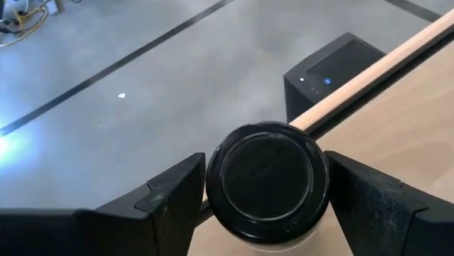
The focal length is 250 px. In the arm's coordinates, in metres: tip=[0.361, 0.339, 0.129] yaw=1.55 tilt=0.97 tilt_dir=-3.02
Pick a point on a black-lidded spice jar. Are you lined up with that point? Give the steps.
Black-lidded spice jar: at (268, 181)
Going straight down, the gripper lands at: (261, 163)
Offset right in the image ≈ 0.004 m
Offset up in the image ≈ -0.015 m
Image right, in the arm's axes = (cos(yaw), sin(yaw)) = (cos(1.55), sin(1.55)) = (0.021, 1.000)
Image up, in the arm's axes = (-sin(yaw), cos(yaw)) = (-1.000, 0.021)
Move = offset right × image right + offset up × image up = 0.004 × (0.021, 1.000) + (-0.015) × (-1.000, 0.021) = (0.015, 0.004) m
Target = tip + move = (0.361, 0.339) + (0.015, 0.004) = (0.376, 0.343) m
Length of the move = √(0.015² + 0.004²) = 0.016 m
Lined up (within 0.02 m)? 0.016 < 0.02, so yes
